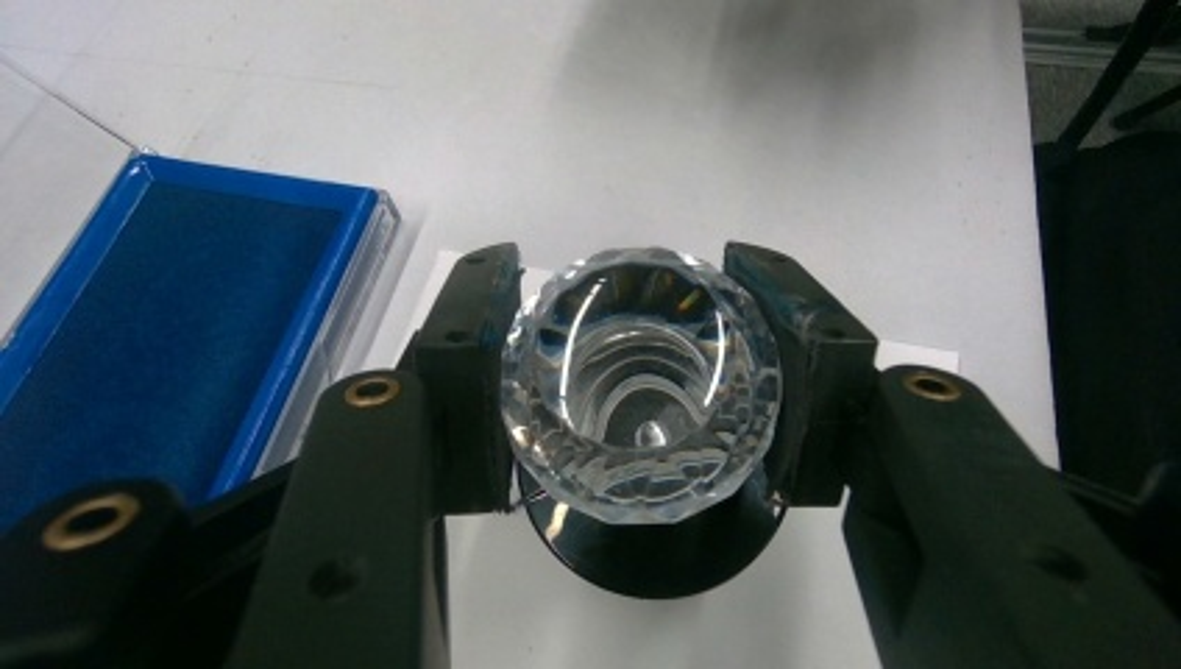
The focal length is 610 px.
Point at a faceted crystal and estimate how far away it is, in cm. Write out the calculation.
Pixel: (642, 358)
Edges: (640, 252), (640, 522)
Span in pixels = 522 - 252 = 270 px
Real span ≈ 4.3 cm
Distance from the camera = focal length · real span / span in pixels = 610 · 4.3 / 270 = 9.7 cm
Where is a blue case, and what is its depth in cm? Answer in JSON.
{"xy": [201, 291], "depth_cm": 16.7}
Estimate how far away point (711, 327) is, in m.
0.100
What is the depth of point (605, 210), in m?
0.186
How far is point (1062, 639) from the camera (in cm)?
4.7
